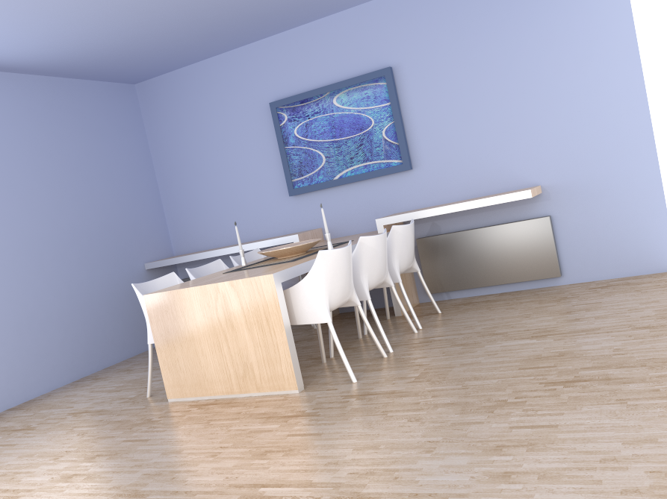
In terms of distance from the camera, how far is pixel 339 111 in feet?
19.5

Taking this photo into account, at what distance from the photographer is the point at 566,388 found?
299 centimetres

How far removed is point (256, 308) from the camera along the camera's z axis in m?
3.92

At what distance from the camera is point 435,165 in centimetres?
571

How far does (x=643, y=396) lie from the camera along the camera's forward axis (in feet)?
8.89

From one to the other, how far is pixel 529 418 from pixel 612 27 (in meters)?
3.48

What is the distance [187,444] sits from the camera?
11.1ft

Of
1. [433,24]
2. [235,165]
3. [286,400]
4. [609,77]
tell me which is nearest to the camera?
[286,400]

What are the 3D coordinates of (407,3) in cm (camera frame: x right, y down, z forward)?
(63, -209, 560)

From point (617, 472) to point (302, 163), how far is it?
452cm

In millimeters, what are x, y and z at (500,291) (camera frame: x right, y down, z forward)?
(1431, 358, 5630)

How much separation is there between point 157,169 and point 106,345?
197 centimetres

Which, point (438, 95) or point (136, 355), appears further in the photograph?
point (136, 355)

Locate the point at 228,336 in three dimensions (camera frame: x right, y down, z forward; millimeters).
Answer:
(-640, 527, 4049)

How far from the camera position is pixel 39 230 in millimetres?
5720

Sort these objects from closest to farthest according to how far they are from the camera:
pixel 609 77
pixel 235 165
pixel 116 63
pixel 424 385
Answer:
pixel 424 385 → pixel 609 77 → pixel 116 63 → pixel 235 165

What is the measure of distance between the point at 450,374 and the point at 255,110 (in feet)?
12.3

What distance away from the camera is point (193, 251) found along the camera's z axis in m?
7.03

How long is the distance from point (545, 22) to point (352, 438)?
12.3 feet

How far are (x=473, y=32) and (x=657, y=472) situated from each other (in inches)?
163

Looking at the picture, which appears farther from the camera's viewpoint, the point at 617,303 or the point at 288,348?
the point at 617,303

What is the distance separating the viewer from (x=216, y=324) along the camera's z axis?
4073mm

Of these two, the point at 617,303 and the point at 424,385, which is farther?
the point at 617,303
